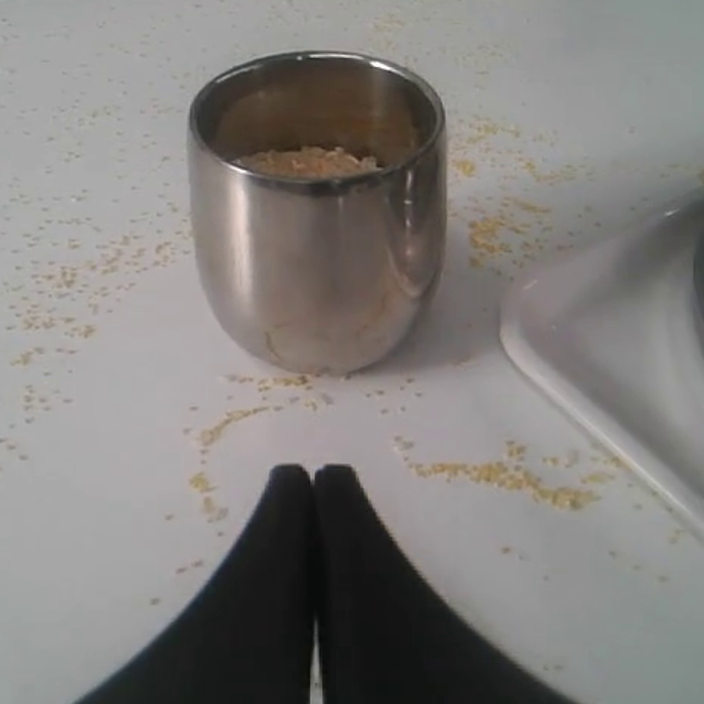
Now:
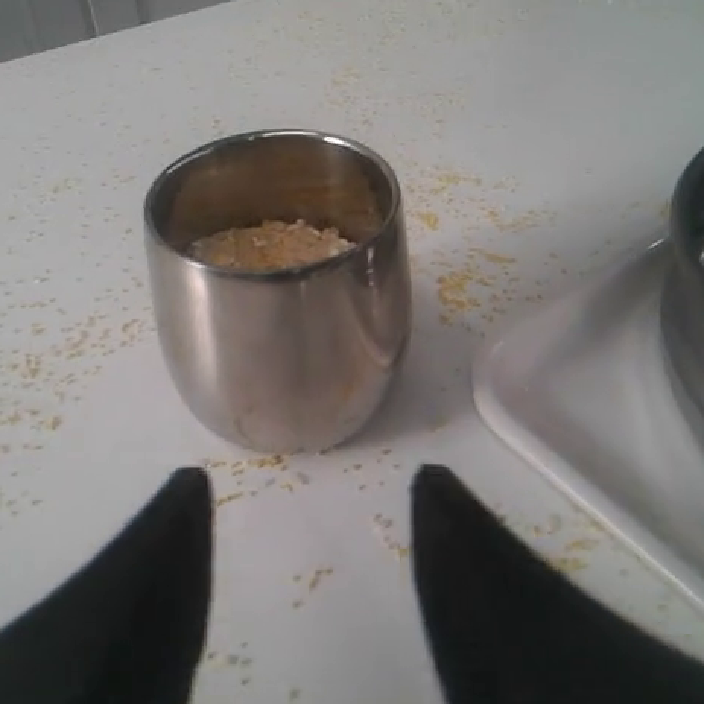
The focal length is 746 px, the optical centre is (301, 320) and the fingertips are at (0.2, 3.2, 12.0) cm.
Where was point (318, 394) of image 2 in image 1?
[349, 313]
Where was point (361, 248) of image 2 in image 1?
[400, 168]
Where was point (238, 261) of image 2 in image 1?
[280, 173]
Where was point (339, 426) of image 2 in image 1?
[367, 349]
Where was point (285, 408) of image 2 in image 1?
[316, 324]
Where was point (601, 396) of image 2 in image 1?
[627, 343]
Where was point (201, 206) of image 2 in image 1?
[244, 126]
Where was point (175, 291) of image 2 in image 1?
[216, 199]
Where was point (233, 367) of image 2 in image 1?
[269, 278]
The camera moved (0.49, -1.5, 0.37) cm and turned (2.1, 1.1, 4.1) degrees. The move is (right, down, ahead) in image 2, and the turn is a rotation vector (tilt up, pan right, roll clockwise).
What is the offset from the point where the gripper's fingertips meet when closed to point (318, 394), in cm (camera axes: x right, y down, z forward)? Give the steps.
In image 1: (349, 313)
Lens distortion: small
Corrected for the turn = (349, 313) rotated by (-2.1, -1.1, -4.1) degrees = (335, 337)
Shift in y = 337 - 394 = -57 px
Pixels from centre = 337 - 320 = 17 px
Depth = (focal length * move down - pixels from centre * move ahead) / shift = (746 * (-1.5) - 17 * 0.37) / (-57) = (-1119 - 6.29) / (-57) = -1125.29 / (-57) = 19.7 cm
Right of the camera = (x - centre x) * depth / focal length = (318 - 301) * 19.7 / 746 = 0.4 cm
Down from the camera = (y - centre y) * depth / focal length = (394 - 320) * 19.7 / 746 = 2.0 cm
From the fingertips = (right, down, depth) - fingertips = (0.4, 2.0, 19.7) - (0.2, 3.2, 12.0) = (0.2, -1.2, 7.7) cm
Is that point where the fingertips would close? no
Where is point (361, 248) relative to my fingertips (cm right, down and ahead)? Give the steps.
In image 1: (400, 168)
Lens distortion: small
Corrected for the turn = (400, 168) rotated by (-2.1, -1.1, -4.1) degrees = (375, 190)
Shift in y = 190 - 248 = -58 px
Pixels from centre = 190 - 320 = -130 px
Depth = (focal length * move down - pixels from centre * move ahead) / shift = (746 * (-1.5) - (-130) * 0.37) / (-58) = (-1119 - (-48.1)) / (-58) = -1070.9 / (-58) = 18.5 cm
Right of the camera = (x - centre x) * depth / focal length = (361 - 301) * 18.5 / 746 = 1.5 cm
Down from the camera = (y - centre y) * depth / focal length = (248 - 320) * 18.5 / 746 = -1.8 cm
From the fingertips = (right, down, depth) - fingertips = (1.5, -1.8, 18.5) - (0.2, 3.2, 12.0) = (1.3, -5.0, 6.5) cm
Is that point where the fingertips would close? no
